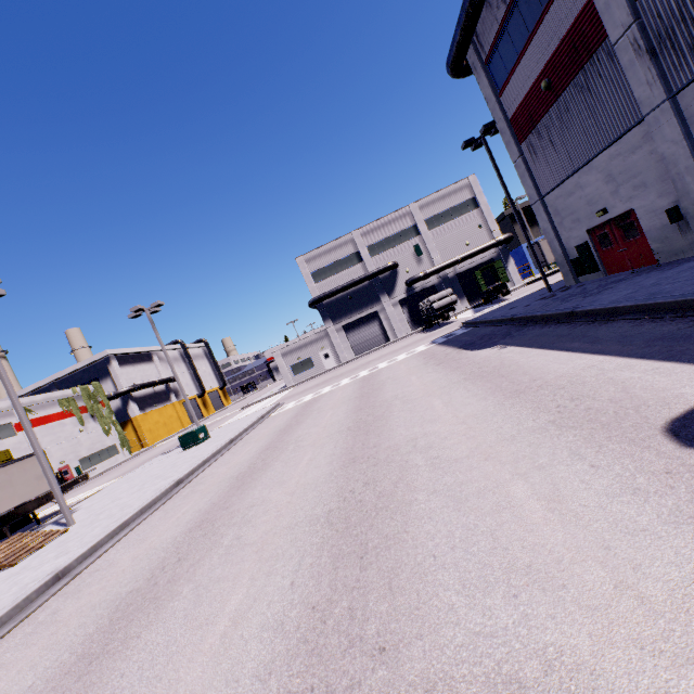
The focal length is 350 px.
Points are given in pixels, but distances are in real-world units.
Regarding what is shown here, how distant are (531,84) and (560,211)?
592 cm

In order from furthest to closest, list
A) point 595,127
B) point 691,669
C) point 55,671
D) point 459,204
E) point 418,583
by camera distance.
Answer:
point 459,204, point 595,127, point 55,671, point 418,583, point 691,669

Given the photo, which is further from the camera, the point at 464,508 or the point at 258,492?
the point at 258,492

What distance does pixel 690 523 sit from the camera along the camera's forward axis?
2.72m

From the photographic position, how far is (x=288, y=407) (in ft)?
76.9

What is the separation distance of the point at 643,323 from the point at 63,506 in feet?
64.2

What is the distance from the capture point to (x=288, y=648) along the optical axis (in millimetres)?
3234

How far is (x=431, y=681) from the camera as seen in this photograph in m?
2.41

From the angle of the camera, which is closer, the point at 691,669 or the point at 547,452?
the point at 691,669

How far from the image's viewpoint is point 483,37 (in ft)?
57.6

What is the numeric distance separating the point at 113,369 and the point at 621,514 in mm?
61792

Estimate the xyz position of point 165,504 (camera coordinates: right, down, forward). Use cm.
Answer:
(-584, 508, 1116)

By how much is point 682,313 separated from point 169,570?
36.8 feet

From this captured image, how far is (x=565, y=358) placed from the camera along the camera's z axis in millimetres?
8023

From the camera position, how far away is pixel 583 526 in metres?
3.13

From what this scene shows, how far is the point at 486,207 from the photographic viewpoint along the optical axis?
43.5 m

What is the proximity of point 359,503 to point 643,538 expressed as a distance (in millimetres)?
3570

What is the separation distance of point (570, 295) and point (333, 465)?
13633mm

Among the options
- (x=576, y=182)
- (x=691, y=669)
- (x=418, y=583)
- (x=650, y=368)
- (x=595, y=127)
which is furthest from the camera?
(x=576, y=182)

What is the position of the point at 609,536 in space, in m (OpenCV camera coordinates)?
(2.21, 1.59, 2.92)

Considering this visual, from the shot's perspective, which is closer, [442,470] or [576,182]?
[442,470]

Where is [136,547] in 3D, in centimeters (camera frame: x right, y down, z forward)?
(-499, 473, 821)

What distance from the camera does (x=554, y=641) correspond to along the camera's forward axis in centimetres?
232
